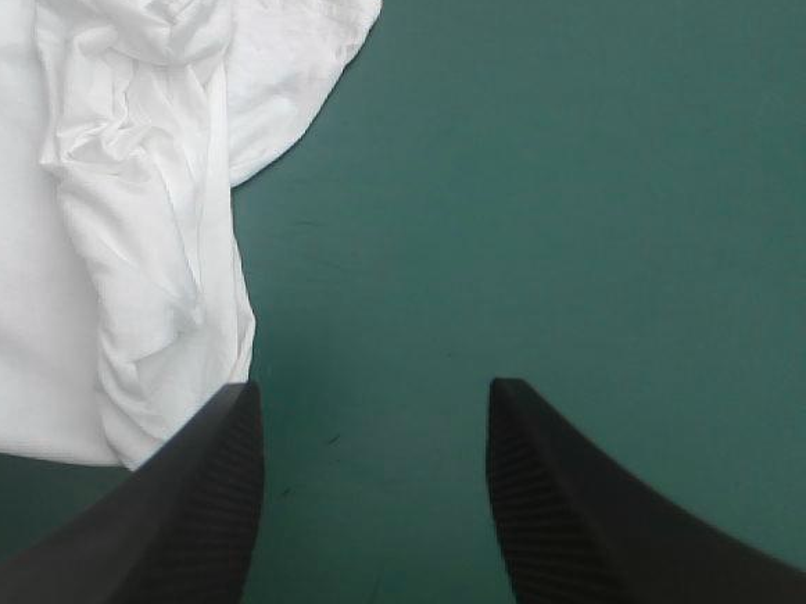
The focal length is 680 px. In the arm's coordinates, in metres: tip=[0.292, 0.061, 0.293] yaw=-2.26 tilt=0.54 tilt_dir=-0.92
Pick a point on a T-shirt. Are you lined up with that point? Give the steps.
T-shirt: pixel (2, 268)
Where the gripper would land: (301, 383)
Offset right in the image ≈ -0.136 m
Offset up in the image ≈ 0.049 m
Image right, in the arm's axes = (cos(yaw), sin(yaw)) = (cos(-2.26), sin(-2.26)) = (-0.636, -0.772)
Image up, in the arm's axes = (-sin(yaw), cos(yaw)) = (0.772, -0.636)
Move = offset right × image right + offset up × image up = -0.136 × (-0.636, -0.772) + 0.049 × (0.772, -0.636) = (0.124, 0.074) m
Goal = tip + move = (0.292, 0.061) + (0.124, 0.074) = (0.416, 0.135) m
Length of the move = √(0.124² + 0.074²) = 0.144 m
Lined up (within 0.02 m)? 0.144 ≥ 0.02, so no
